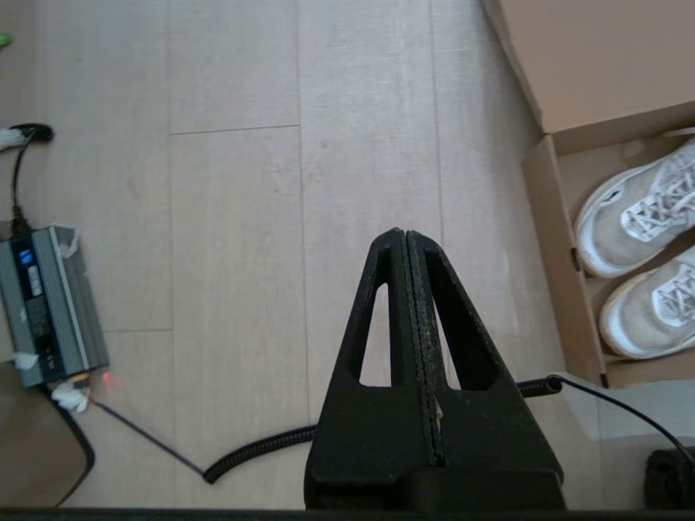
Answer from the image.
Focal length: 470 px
The box at (554, 238) is how far from the camera in centimeters? Just the number.
Answer: 60.7
Give me the depth of the spot at pixel (319, 119). Answer in centimeters. Just the number.
Answer: 71.8
Find the depth of the spot at pixel (229, 311). Answer in centimeters. Just the number.
Answer: 71.0
